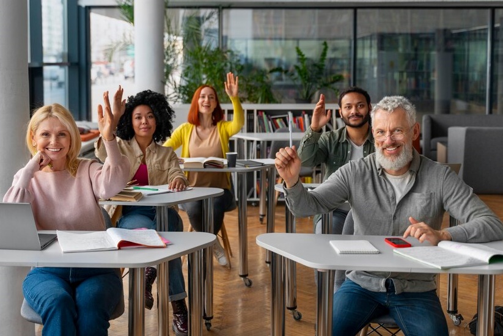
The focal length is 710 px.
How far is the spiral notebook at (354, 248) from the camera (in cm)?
247.1
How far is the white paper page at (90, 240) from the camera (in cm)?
254.7
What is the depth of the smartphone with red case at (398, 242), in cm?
252.8
